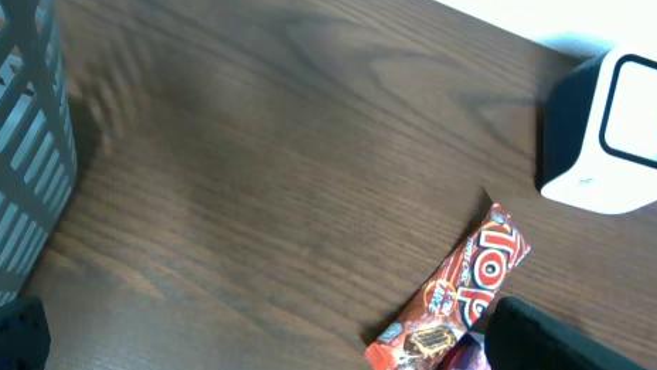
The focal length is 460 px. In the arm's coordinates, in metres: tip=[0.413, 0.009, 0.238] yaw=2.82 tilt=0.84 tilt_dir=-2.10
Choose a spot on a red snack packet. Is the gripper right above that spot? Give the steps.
Red snack packet: pixel (450, 301)
Going straight down, the gripper lands at: (185, 329)
Error right in the picture ~ 0.195 m
Error up in the picture ~ 0.021 m
Picture right, in the arm's axes = (cos(yaw), sin(yaw)) = (cos(2.82), sin(2.82)) = (-0.949, 0.316)
Picture up, in the arm's axes = (-sin(yaw), cos(yaw)) = (-0.316, -0.949)
Move = error right * picture right + error up * picture up = 0.195 * (-0.949, 0.316) + 0.021 * (-0.316, -0.949) = (-0.192, 0.042) m
Goal = tip + move = (0.413, 0.009) + (-0.192, 0.042) = (0.221, 0.051) m
Length of the move = sqrt((-0.192)**2 + 0.042**2) = 0.197 m
Lined up (within 0.02 m)? 0.197 >= 0.02, so no
